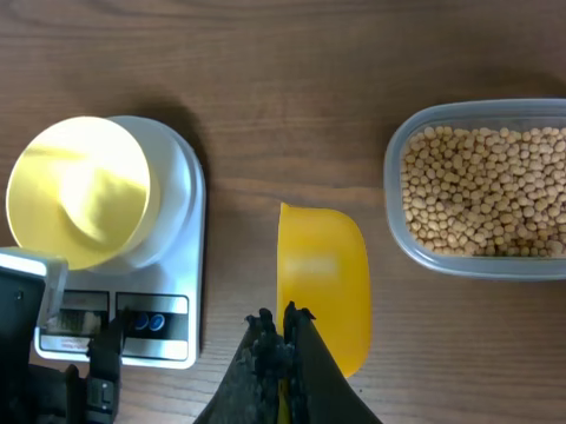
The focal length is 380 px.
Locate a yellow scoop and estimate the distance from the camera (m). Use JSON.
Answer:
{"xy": [323, 283], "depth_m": 0.114}

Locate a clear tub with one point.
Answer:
(397, 237)

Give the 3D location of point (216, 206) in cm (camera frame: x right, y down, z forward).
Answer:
(-6.2, -0.5, 35.3)

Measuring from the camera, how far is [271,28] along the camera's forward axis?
378 millimetres

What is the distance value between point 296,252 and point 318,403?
0.06 meters

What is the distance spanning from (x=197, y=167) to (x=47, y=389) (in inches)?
7.76

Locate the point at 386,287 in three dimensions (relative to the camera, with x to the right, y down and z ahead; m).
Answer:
(0.086, 0.064, 0.324)

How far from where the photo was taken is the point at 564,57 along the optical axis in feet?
1.12

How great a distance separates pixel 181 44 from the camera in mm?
388

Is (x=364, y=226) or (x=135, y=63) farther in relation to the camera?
(x=135, y=63)

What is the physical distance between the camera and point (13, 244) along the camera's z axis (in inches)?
14.62

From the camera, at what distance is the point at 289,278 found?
0.12m

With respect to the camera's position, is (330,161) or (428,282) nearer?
(428,282)

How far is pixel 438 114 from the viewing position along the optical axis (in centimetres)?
27.0

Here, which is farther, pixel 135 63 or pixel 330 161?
pixel 135 63

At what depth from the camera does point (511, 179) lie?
27.6cm

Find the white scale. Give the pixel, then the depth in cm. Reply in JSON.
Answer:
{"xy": [181, 177], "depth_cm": 32.2}

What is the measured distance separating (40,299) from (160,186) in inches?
5.38

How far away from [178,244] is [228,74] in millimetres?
174

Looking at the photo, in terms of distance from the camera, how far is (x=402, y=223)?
0.26 meters
